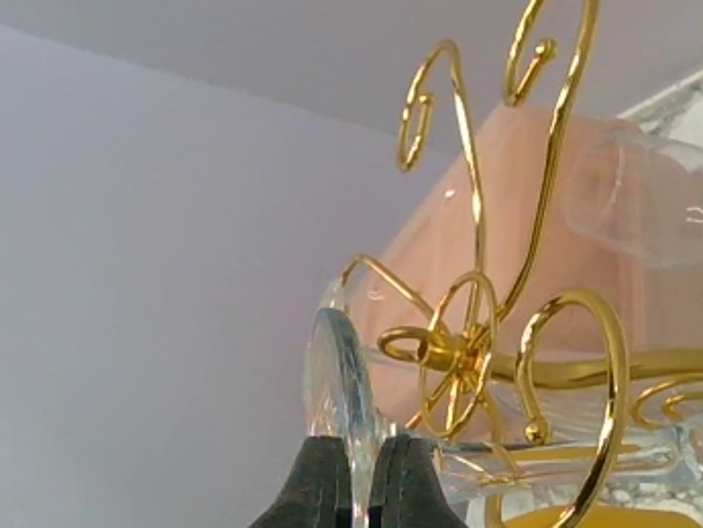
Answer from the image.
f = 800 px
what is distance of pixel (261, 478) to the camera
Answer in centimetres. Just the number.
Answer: 95.4
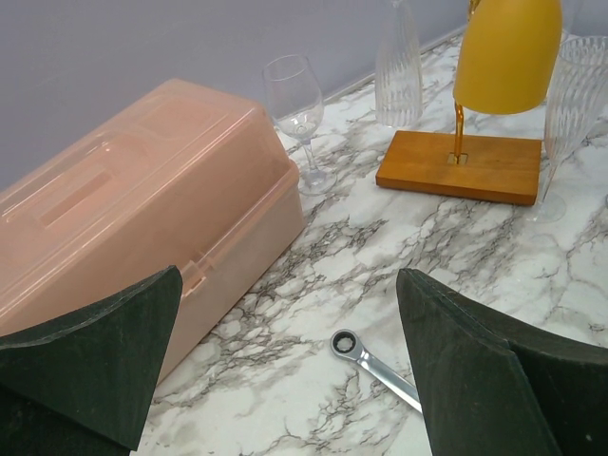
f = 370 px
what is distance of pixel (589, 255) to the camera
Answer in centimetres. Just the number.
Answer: 42.6
